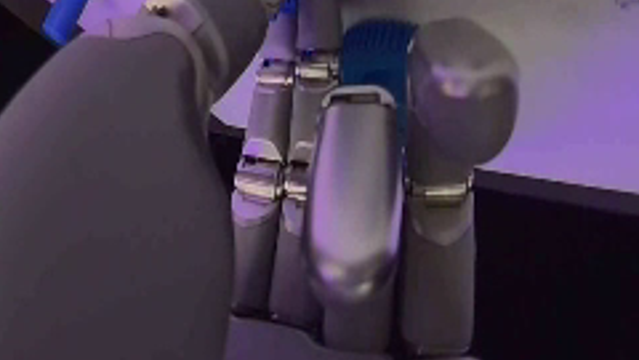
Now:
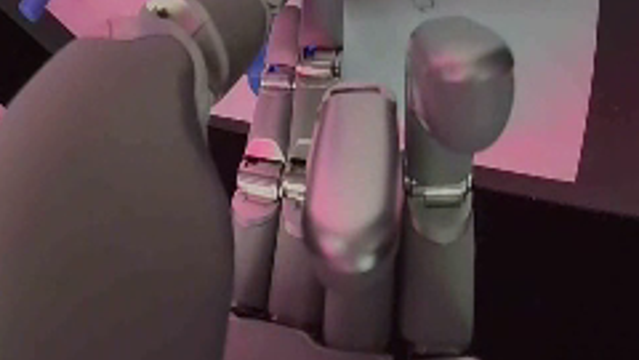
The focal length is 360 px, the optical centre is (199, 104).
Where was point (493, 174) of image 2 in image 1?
[636, 199]
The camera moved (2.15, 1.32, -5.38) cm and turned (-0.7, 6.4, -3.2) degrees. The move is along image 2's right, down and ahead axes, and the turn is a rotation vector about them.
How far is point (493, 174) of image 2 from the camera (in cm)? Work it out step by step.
Match in image 1: (636, 199)
Lens distortion: too large to triangulate
Depth ≈ 16.5 cm
